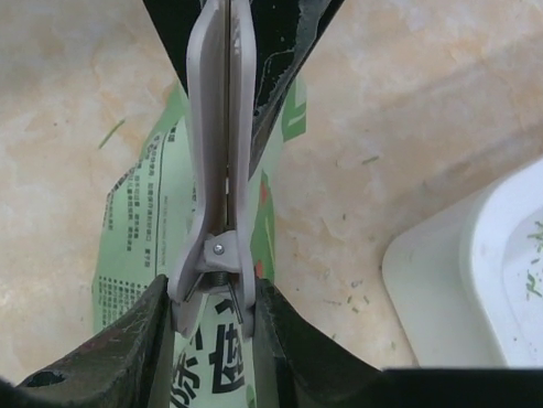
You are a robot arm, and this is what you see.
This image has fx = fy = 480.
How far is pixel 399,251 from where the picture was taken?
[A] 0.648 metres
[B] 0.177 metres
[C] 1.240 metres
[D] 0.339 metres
D
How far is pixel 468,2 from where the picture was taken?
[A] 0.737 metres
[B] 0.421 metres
B
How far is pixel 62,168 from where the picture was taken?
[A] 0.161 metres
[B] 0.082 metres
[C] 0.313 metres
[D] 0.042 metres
C
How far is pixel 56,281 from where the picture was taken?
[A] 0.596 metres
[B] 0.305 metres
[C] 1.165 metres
B
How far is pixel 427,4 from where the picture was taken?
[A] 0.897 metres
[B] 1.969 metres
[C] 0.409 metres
C
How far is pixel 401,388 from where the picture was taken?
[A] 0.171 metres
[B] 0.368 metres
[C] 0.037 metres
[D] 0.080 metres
C
